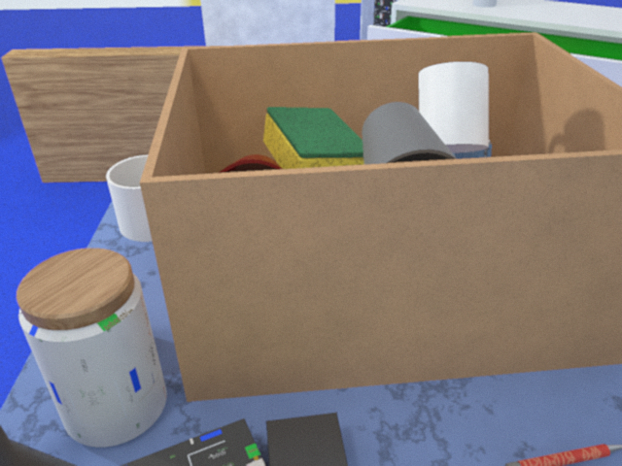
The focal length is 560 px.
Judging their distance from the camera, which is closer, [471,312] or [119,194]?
[471,312]

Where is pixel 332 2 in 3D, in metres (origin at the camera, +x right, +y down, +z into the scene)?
(0.094, -0.989, 2.394)

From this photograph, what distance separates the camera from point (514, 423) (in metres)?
0.47

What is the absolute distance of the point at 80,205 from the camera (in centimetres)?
206.7

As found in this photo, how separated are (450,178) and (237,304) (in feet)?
0.60

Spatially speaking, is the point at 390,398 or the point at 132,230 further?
the point at 132,230

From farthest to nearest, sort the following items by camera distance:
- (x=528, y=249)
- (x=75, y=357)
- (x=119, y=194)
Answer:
(x=119, y=194)
(x=528, y=249)
(x=75, y=357)

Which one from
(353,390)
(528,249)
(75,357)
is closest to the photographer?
(75,357)

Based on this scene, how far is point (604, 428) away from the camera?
461 millimetres

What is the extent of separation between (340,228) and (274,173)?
0.212 ft

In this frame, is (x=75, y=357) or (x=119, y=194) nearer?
(x=75, y=357)

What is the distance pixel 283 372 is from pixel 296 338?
0.04m

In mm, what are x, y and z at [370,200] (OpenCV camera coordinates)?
(42, -23, 389)

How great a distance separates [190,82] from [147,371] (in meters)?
0.32

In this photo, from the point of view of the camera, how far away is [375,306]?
0.45m

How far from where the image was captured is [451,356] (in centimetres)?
48.9

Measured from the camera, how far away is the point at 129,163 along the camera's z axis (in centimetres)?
71.0

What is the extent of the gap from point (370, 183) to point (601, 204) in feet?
0.57

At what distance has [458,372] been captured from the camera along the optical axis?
50.2cm

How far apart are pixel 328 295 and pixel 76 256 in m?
0.19

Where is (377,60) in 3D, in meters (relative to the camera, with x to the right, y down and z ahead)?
(0.075, -0.195, 0.632)

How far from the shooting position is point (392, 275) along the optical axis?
42.9 centimetres

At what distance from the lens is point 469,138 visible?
51.7cm
